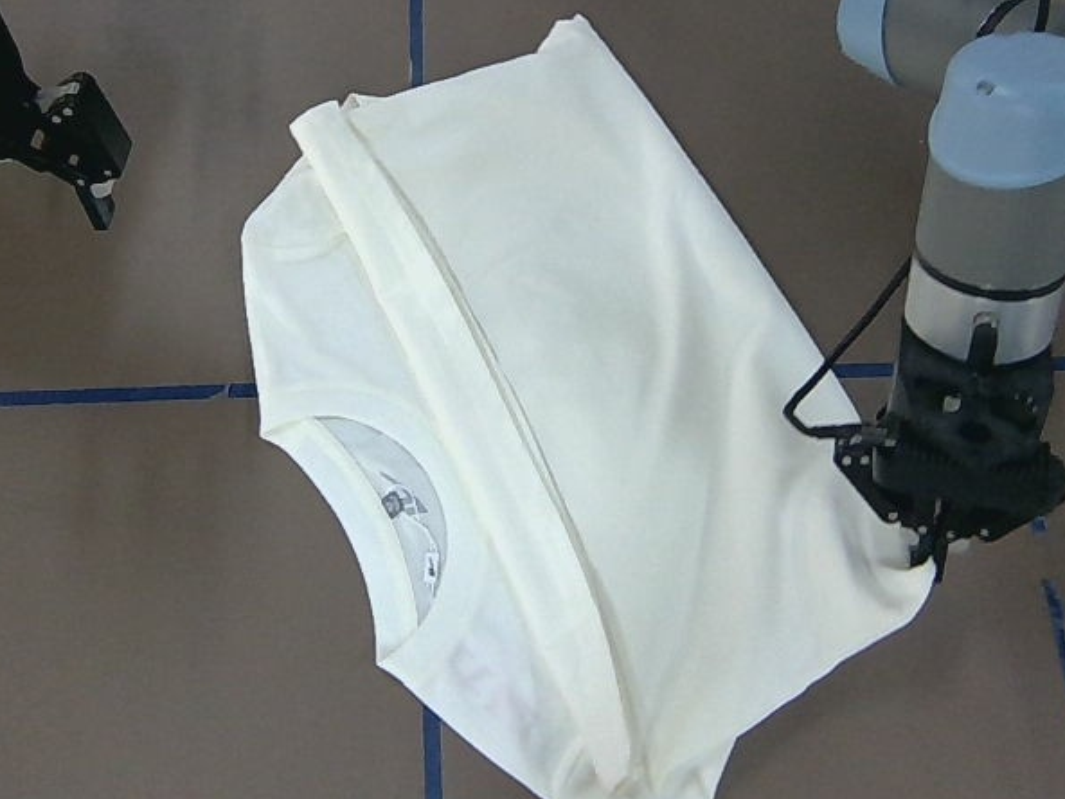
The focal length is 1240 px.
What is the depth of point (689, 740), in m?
0.728
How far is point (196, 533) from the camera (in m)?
0.785
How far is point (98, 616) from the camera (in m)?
0.763
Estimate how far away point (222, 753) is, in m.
0.733
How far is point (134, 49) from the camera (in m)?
0.929
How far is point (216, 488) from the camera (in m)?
0.800
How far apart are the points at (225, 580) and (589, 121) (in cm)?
39.3
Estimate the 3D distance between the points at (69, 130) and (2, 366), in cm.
21.8
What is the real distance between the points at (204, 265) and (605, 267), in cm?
27.8
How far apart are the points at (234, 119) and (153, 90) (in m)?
0.065
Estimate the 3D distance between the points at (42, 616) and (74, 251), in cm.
24.5
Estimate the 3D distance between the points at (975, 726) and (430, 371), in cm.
39.9
